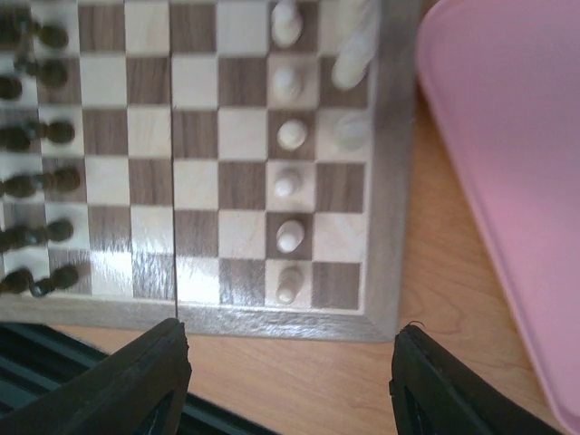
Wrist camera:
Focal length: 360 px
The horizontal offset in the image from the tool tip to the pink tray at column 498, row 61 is 13 cm to the right.
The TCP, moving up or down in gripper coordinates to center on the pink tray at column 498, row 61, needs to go 6 cm up.
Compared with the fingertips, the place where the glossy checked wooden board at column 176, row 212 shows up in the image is higher.
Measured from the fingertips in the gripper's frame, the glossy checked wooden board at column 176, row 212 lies 8 cm to the left, 2 cm down and 13 cm forward.
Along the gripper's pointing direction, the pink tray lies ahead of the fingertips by 17 cm.
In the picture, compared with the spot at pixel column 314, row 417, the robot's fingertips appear higher.
